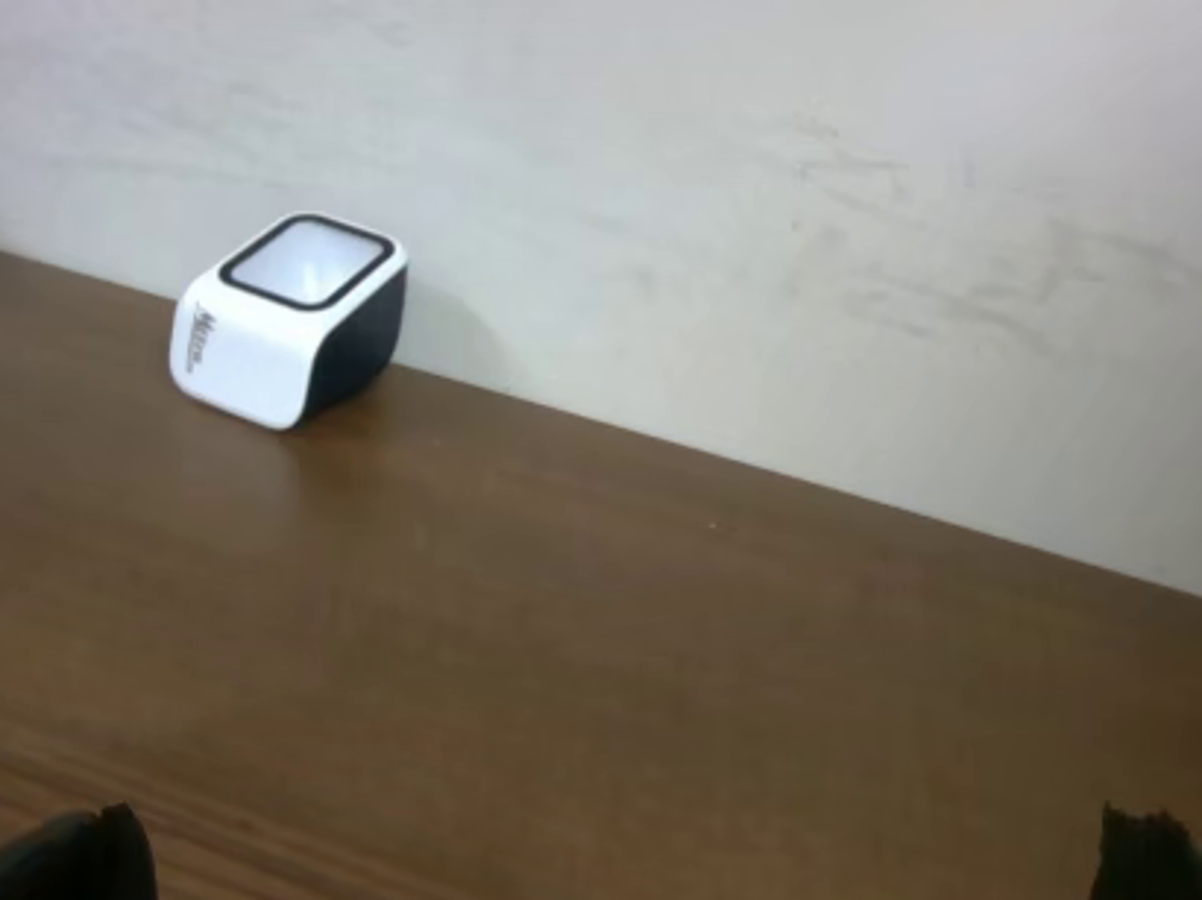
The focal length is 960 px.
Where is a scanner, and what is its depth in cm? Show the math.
Position in the image: (288, 318)
Opposite edges: (188, 286), (391, 353)
Apparent span = √((391 - 188)² + (353 - 286)²) = 214 px
True span ≈ 12.2 cm
Distance from the camera = focal length · true span / apparent span = 960 · 12.2 / 214 = 54.7 cm
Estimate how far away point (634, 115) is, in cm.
54.6
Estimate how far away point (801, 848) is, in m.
0.342
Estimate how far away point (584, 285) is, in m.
0.598
